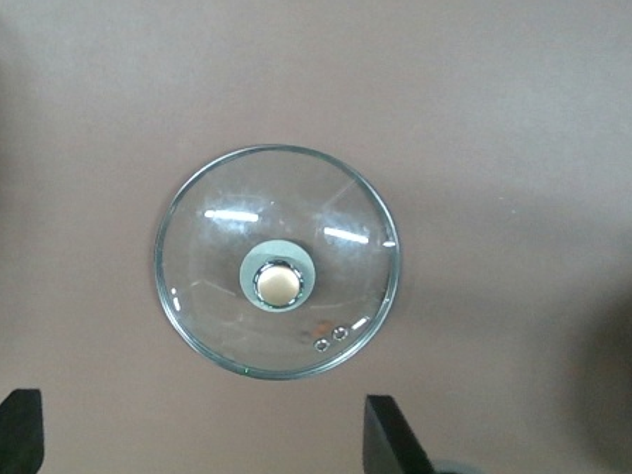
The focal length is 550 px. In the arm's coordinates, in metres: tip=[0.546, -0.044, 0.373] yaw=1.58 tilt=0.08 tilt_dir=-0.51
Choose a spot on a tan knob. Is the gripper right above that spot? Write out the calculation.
Tan knob: at (280, 282)
Where the gripper would land: (244, 219)
Offset right in the image ≈ 0.034 m
Offset up in the image ≈ -0.047 m
Image right, in the arm's axes = (cos(yaw), sin(yaw)) = (cos(1.58), sin(1.58)) = (-0.009, 1.000)
Image up, in the arm's axes = (-sin(yaw), cos(yaw)) = (-1.000, -0.009)
Move = offset right × image right + offset up × image up = 0.034 × (-0.009, 1.000) + (-0.047) × (-1.000, -0.009) = (0.047, 0.034) m
Target = tip + move = (0.546, -0.044) + (0.047, 0.034) = (0.593, -0.010) m
Distance to move = √(0.047² + 0.034²) = 0.058 m
Lined up (within 0.02 m)? 0.058 ≥ 0.02, so no
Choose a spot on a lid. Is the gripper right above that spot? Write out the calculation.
Lid: at (280, 250)
Where the gripper would land: (244, 219)
Offset right in the image ≈ 0.034 m
Offset up in the image ≈ -0.023 m
Image right, in the arm's axes = (cos(yaw), sin(yaw)) = (cos(1.58), sin(1.58)) = (-0.009, 1.000)
Image up, in the arm's axes = (-sin(yaw), cos(yaw)) = (-1.000, -0.009)
Move = offset right × image right + offset up × image up = 0.034 × (-0.009, 1.000) + (-0.023) × (-1.000, -0.009) = (0.023, 0.034) m
Target = tip + move = (0.546, -0.044) + (0.023, 0.034) = (0.569, -0.010) m
Distance to move = √(0.023² + 0.034²) = 0.041 m
Lined up (within 0.02 m)? 0.041 ≥ 0.02, so no
